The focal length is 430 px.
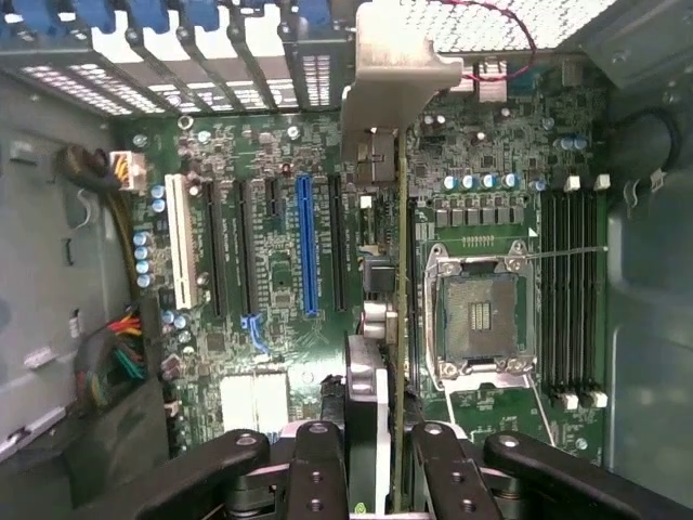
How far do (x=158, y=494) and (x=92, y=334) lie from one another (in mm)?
187

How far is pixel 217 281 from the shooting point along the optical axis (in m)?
0.279

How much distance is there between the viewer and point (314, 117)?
10.98 inches

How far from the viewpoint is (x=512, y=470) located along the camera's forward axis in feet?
0.313

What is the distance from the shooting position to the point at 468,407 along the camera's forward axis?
299mm

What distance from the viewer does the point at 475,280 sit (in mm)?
288

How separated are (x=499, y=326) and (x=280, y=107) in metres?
0.206

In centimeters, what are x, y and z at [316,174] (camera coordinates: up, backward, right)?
(5.9, -28.2, -1.9)

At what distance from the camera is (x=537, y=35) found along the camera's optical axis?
221mm

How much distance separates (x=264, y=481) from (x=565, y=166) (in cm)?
27.9

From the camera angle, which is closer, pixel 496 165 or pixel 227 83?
pixel 227 83

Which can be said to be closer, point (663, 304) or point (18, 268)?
point (18, 268)

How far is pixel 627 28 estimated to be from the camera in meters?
0.200

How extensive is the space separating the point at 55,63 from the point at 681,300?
1.079ft

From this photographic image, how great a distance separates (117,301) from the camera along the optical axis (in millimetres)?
268

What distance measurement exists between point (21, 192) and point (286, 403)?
194mm

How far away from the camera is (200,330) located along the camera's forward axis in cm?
28.7

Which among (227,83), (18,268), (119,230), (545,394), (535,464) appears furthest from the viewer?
(545,394)

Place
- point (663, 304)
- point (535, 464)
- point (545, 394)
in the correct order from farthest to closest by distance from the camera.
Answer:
point (545, 394) → point (663, 304) → point (535, 464)

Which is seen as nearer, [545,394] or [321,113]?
[321,113]

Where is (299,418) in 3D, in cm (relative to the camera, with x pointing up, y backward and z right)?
(-10.7, -29.5, -3.2)

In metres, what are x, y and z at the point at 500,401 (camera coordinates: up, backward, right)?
(-0.096, -0.300, 0.110)

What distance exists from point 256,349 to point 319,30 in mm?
199
